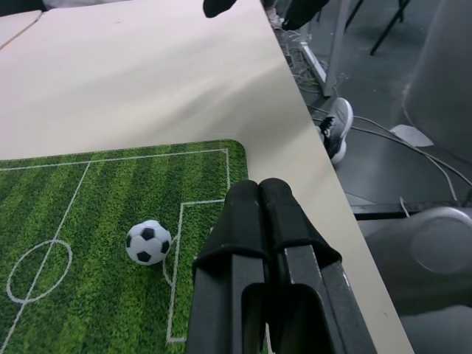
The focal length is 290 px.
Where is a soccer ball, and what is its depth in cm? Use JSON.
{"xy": [148, 240], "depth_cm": 15.3}
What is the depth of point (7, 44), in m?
0.45
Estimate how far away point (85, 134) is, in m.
0.26
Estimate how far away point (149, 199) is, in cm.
20.0
